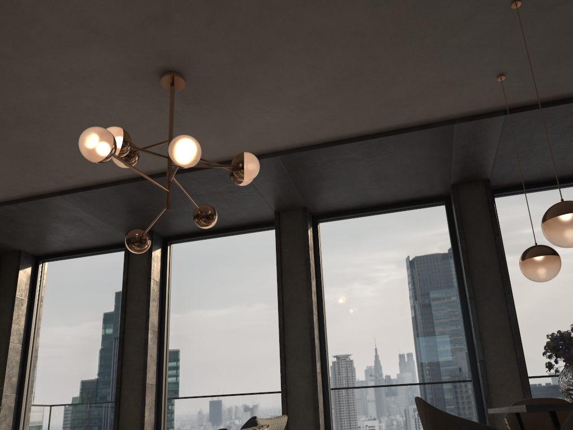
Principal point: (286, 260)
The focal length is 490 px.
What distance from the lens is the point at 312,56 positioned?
3302 millimetres

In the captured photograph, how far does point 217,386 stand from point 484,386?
9.07 ft

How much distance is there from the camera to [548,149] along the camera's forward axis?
4510 millimetres

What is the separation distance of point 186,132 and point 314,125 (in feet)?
3.49

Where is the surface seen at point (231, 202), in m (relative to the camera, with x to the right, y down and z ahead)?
(-0.59, -0.62, 5.31)

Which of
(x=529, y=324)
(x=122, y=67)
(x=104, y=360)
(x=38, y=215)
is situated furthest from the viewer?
(x=104, y=360)

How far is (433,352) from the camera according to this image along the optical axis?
16.3 feet

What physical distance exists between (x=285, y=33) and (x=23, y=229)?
4202mm

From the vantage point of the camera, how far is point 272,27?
3.05 metres

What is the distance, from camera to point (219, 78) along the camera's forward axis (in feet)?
11.4

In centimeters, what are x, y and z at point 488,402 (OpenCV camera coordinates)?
(181, 128, 445)

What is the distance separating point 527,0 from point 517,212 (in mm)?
2645

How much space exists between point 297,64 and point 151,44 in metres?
0.96

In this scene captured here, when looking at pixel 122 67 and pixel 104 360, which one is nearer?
pixel 122 67

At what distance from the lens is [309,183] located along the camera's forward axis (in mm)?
4958

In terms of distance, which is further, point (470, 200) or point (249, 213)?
point (249, 213)

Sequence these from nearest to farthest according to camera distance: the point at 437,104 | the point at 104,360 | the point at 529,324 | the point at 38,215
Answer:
the point at 437,104
the point at 529,324
the point at 38,215
the point at 104,360

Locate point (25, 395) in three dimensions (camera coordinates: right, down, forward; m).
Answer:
(-3.23, 1.67, 6.12)

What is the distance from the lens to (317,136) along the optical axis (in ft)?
13.9

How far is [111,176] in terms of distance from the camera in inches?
187

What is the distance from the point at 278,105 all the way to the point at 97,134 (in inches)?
64.7

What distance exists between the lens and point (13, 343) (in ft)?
20.1

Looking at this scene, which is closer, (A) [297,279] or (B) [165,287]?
(A) [297,279]
